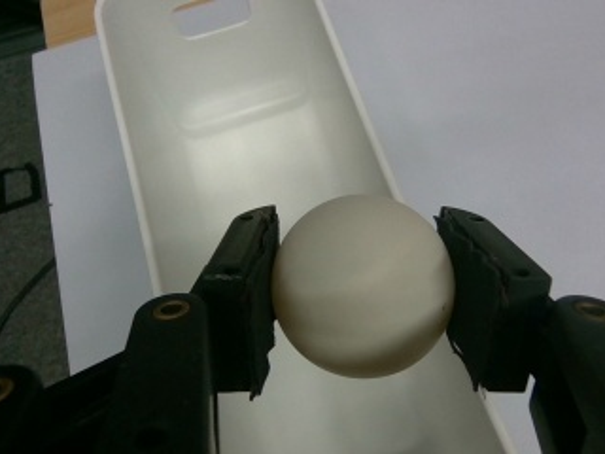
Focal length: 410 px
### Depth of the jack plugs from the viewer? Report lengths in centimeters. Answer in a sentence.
The camera can't see the jack plugs from here.

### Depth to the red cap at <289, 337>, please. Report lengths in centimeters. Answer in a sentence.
I'd need a view that shows the red cap, and this one doesn't.

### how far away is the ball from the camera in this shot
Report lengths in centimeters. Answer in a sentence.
It's about 8.7 cm away.

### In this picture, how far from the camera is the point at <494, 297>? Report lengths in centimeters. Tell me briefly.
Maybe 7.5 cm.

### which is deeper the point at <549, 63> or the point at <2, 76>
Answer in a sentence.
The more distant is the point at <2, 76>.

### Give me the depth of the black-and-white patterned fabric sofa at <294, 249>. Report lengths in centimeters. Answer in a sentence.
I can't tell, because I don't see any black-and-white patterned fabric sofa.

